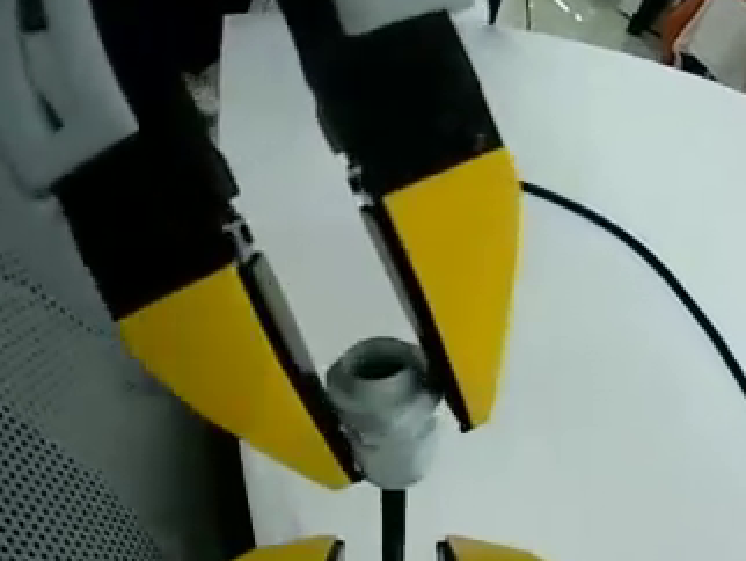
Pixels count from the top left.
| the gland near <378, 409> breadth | 1.8 cm. |
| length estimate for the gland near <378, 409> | 2.9 cm. |
